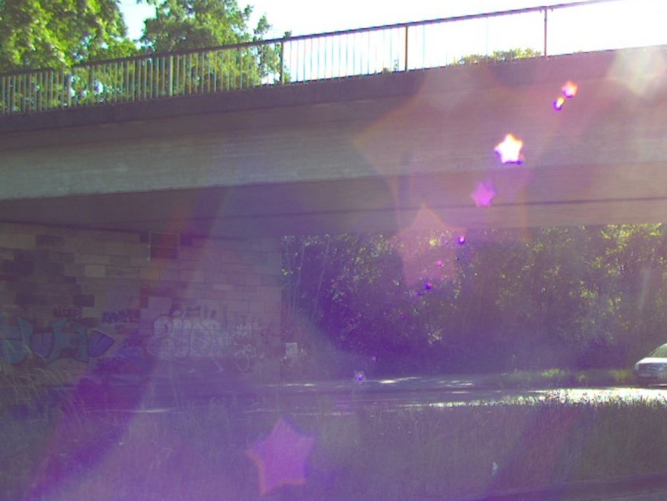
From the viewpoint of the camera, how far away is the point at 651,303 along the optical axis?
119 ft

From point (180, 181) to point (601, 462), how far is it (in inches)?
477

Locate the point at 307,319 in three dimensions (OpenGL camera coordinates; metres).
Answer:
(-1.00, -2.73, -30.51)

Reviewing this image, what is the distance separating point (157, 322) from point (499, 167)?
12757 mm

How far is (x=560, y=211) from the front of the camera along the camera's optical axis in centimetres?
1939

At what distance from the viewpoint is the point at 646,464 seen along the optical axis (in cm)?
704

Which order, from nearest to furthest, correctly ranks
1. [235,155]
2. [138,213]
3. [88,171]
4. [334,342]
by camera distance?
[235,155] → [88,171] → [138,213] → [334,342]

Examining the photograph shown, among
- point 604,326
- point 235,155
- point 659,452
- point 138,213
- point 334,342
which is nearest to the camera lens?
point 659,452

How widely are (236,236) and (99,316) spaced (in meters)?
4.87

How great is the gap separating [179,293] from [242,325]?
226 centimetres

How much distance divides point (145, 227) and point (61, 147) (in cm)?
565

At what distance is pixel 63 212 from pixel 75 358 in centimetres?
403

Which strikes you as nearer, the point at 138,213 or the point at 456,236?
the point at 138,213

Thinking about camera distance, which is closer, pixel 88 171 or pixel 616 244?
pixel 88 171

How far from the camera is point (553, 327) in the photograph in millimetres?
34463

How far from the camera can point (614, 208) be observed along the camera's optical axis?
18839 mm

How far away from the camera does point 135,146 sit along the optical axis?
56.6 ft

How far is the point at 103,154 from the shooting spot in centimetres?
1759

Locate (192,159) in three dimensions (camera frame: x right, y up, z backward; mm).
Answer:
(-3007, 1840, -16738)

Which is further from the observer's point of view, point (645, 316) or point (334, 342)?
point (645, 316)

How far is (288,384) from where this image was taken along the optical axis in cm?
2189

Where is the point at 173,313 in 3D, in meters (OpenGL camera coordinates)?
(-4.89, -1.88, -23.52)

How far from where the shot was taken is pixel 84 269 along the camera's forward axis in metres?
22.5
